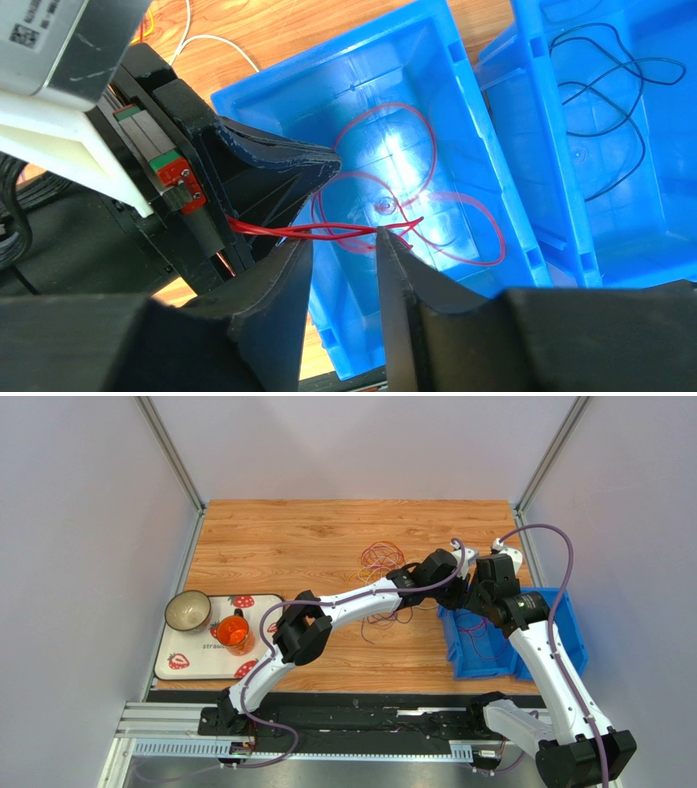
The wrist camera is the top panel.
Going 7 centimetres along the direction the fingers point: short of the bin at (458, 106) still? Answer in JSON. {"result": true}
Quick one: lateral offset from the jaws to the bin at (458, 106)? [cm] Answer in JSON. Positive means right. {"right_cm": 7.4}
